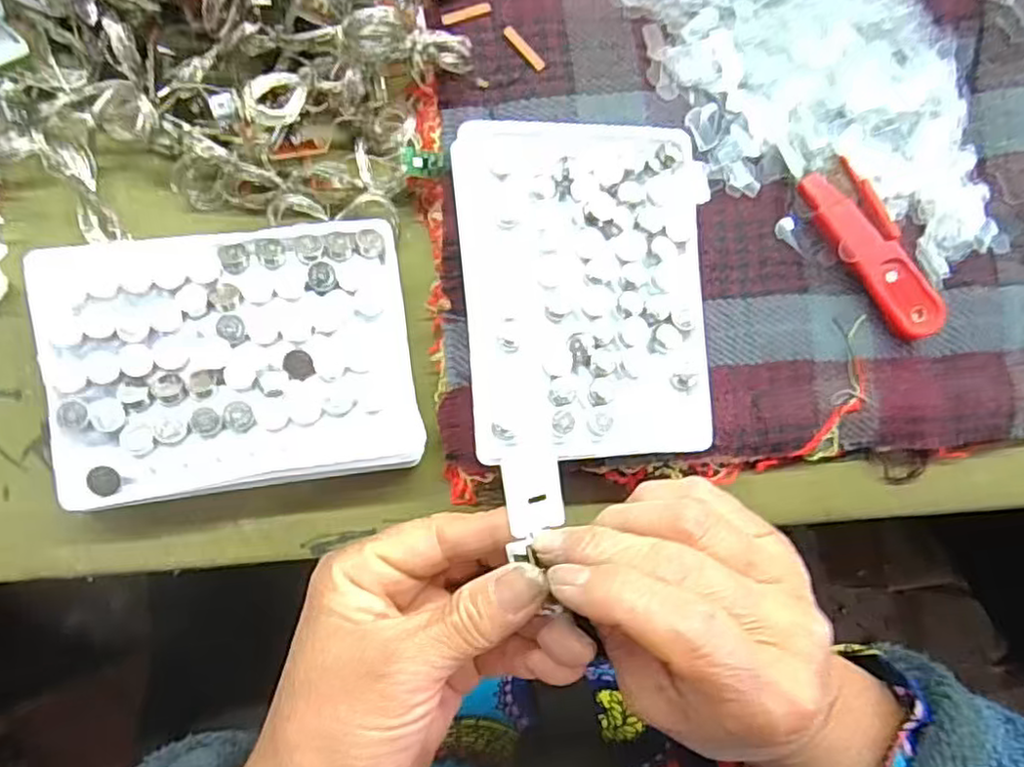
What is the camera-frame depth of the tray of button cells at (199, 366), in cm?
25.5
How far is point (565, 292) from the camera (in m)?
0.260
